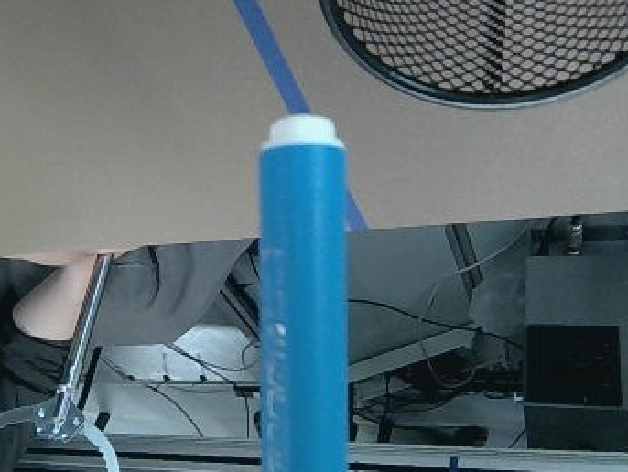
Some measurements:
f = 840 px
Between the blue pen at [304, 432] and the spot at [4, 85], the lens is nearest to the blue pen at [304, 432].
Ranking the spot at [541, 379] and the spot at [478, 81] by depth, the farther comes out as the spot at [541, 379].
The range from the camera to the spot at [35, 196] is 50.3 cm.
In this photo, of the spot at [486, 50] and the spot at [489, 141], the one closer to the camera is the spot at [486, 50].
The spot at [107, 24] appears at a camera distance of 37.5 cm.
